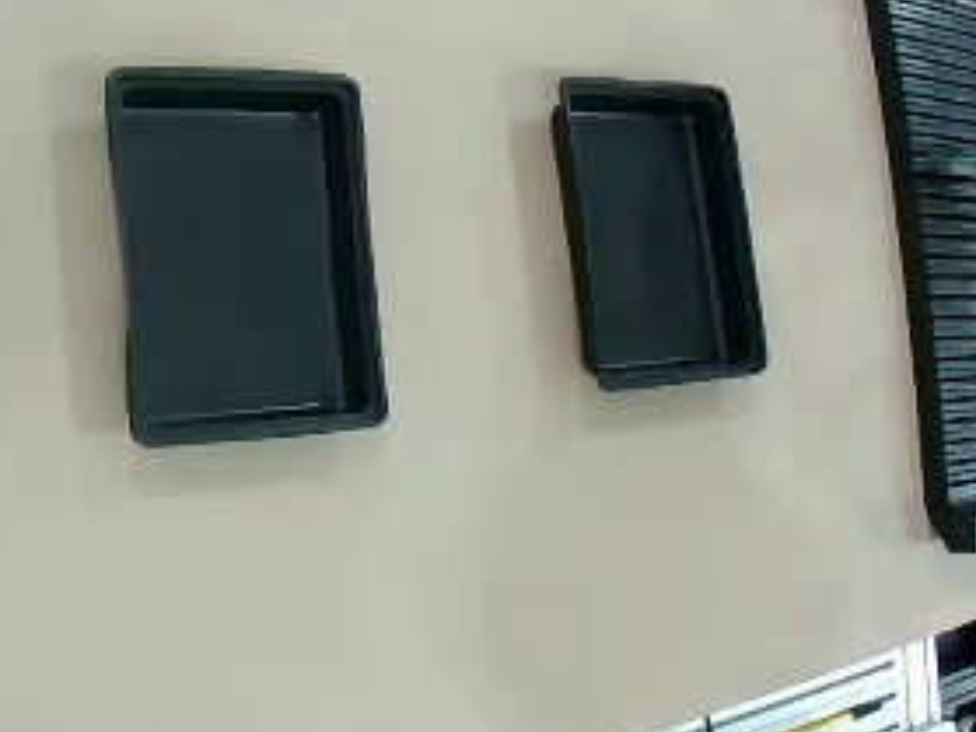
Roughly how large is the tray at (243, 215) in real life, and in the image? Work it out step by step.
Physical span: about 18.9 cm
Opposite edges: (232, 72), (259, 435)
Span in pixels = sqrt((259 - 232)^2 + (435 - 72)^2) = 364 px
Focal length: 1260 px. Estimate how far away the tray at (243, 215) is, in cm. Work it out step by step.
Distance = focal length * physical span / span in pixels = 1260 * 18.9 / 364 = 65.4 cm
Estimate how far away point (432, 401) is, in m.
0.707
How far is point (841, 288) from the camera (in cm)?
86.9
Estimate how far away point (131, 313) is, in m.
0.606
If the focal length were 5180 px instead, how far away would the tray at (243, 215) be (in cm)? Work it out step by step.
Distance = focal length * physical span / span in pixels = 5180 * 18.9 / 364 = 269.0 cm
